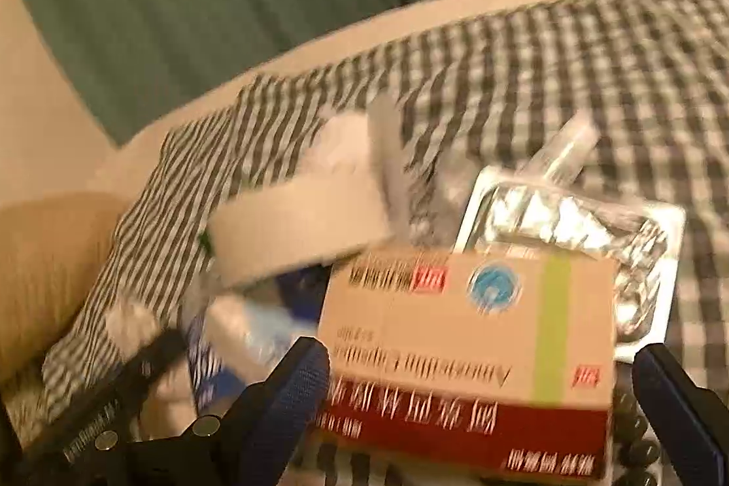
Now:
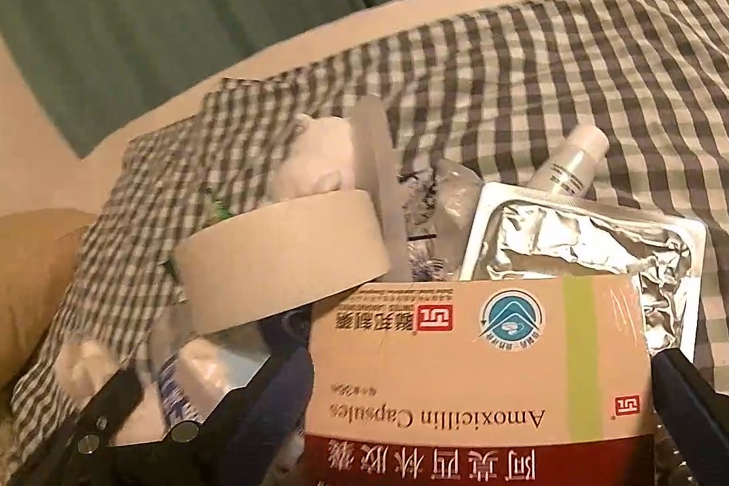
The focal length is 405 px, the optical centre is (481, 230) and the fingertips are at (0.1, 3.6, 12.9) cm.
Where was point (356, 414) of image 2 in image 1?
[352, 356]
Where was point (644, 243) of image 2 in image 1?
[620, 227]
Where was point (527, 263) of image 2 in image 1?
[512, 242]
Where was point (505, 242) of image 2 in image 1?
[493, 221]
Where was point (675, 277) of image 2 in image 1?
[648, 259]
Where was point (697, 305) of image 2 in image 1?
[672, 287]
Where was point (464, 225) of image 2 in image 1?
[461, 206]
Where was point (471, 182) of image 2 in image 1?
[470, 168]
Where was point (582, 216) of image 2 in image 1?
[564, 198]
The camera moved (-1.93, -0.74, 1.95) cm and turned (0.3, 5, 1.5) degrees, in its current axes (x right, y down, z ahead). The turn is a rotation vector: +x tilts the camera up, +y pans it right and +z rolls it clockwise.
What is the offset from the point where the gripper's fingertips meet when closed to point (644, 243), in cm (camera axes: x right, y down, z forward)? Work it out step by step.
Match in image 1: (620, 227)
Lens distortion: small
Corrected for the turn = (620, 227) rotated by (-0.3, -5, -1.5) degrees = (581, 226)
Parallax in x = 581 − 644 = -63 px
Pixels from centre = 581 − 481 = 100 px
Depth = (focal length × move right − pixels from centre × move ahead) ÷ parallax = (405 × (-1.93) − 100 × 1.95) ÷ (-63) = (-781.65 − 195) ÷ (-63) = -976.65 ÷ (-63) = 15.5 cm
Right of the camera ≈ 6.6 cm
Down from the camera ≈ 0.5 cm
From the fingertips = (right, down, depth) − fingertips = (6.6, 0.5, 15.5) − (0.1, 3.6, 12.9) = (6.5, -3.1, 2.6) cm
Would the fingertips close on that exact spot? no
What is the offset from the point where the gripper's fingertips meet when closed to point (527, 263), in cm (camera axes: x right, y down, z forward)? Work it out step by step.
Match in image 1: (512, 242)
Lens distortion: small
Corrected for the turn = (512, 242) rotated by (-0.3, -5, -1.5) degrees = (477, 244)
Parallax in x = 477 − 527 = -50 px
Pixels from centre = 477 − 481 = -4 px
Depth = (focal length × move right − pixels from centre × move ahead) ÷ parallax = (405 × (-1.93) − (-4) × 1.95) ÷ (-50) = (-781.65 − (-7.8)) ÷ (-50) = -773.85 ÷ (-50) = 15.5 cm
Right of the camera = (x − centre x) × depth ÷ focal length = (527 − 481) × 15.5 ÷ 405 = 1.8 cm
Down from the camera = (y − centre y) × depth ÷ focal length = (263 − 230) × 15.5 ÷ 405 = 1.3 cm
From the fingertips = (right, down, depth) − fingertips = (1.8, 1.3, 15.5) − (0.1, 3.6, 12.9) = (1.7, -2.3, 2.6) cm
Would the fingertips close on that exact spot? no
